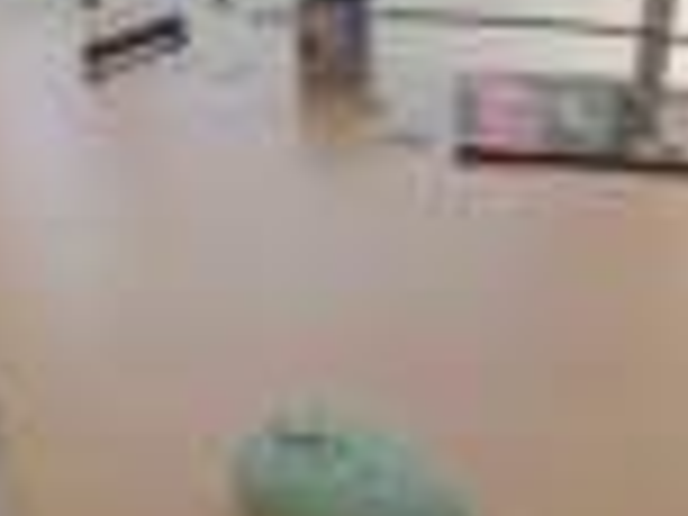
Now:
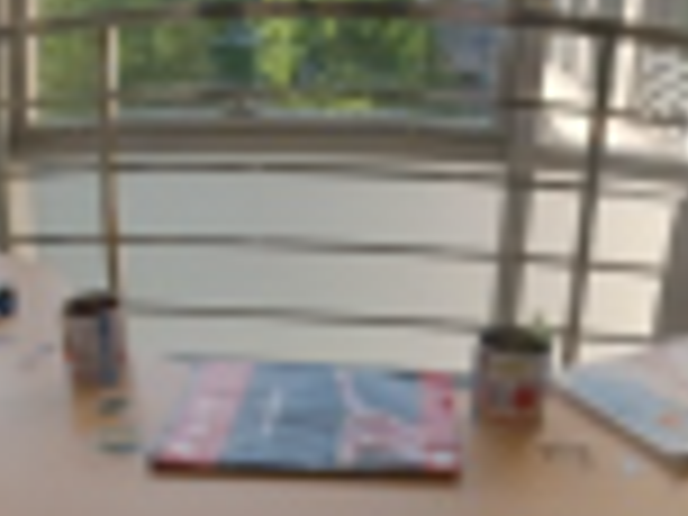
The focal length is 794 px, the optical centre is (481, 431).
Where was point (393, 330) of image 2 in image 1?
hidden
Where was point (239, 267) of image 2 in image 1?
hidden
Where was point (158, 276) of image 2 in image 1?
hidden
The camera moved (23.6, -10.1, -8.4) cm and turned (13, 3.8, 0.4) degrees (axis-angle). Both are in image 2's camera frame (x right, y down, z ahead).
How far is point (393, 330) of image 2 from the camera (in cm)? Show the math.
Same point in image 1: hidden, so can't triangulate
Depth by eye ≈ 222.6 cm
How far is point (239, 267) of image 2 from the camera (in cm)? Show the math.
Same point in image 1: hidden, so can't triangulate
Depth by eye ≈ 212.0 cm
